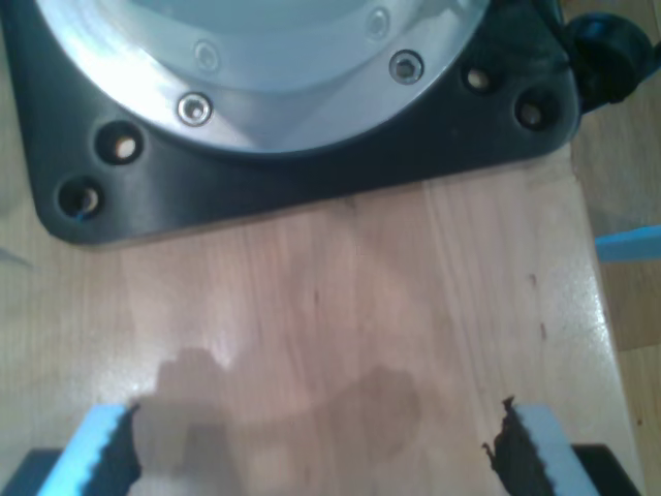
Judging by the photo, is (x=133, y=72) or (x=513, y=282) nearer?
(x=133, y=72)

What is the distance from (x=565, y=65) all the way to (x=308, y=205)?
0.254 ft

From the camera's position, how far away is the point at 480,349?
172mm

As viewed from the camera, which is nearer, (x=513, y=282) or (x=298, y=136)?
(x=298, y=136)

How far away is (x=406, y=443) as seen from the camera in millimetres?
171

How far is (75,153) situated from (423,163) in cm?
9.1

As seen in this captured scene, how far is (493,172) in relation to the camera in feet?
0.566

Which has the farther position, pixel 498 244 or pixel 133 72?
pixel 498 244

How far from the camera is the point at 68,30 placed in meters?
0.152

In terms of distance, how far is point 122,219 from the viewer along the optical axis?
6.52 inches

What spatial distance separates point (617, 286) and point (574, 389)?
84.6 cm

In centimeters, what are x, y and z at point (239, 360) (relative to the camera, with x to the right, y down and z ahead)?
(-2.5, 2.9, 17.0)

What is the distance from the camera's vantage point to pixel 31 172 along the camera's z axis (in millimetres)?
165

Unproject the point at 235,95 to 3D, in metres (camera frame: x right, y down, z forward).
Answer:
(-0.020, -0.033, 0.134)

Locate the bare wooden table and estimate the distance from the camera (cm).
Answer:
[342,299], 17.1 cm

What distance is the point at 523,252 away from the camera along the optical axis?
172mm

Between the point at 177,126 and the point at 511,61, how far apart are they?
89 mm

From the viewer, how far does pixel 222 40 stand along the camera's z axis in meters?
0.104

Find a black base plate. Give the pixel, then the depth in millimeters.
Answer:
(310,175), 155 millimeters
